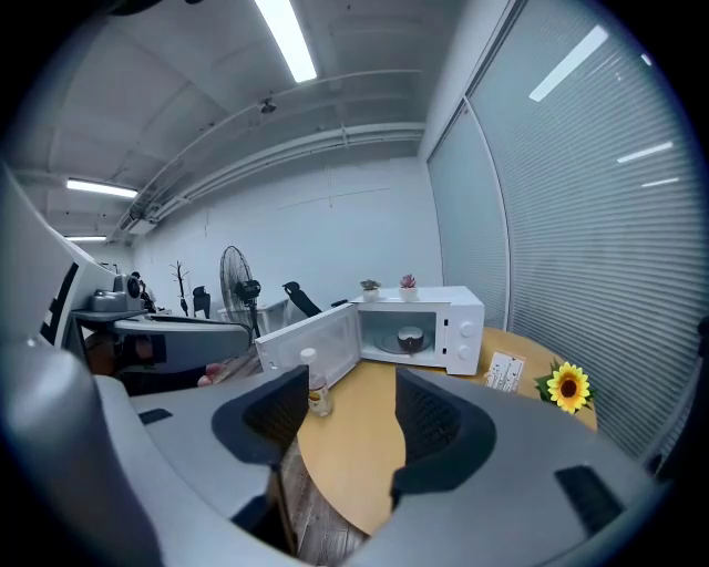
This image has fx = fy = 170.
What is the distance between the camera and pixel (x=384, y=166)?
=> around 2.13 m
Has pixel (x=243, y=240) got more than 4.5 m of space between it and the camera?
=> no
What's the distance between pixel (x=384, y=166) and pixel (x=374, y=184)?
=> around 0.34 m
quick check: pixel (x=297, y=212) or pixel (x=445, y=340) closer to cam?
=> pixel (x=445, y=340)
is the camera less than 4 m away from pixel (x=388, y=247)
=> yes
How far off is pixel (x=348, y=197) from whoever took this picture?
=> around 2.23 m
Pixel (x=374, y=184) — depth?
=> around 2.17 m
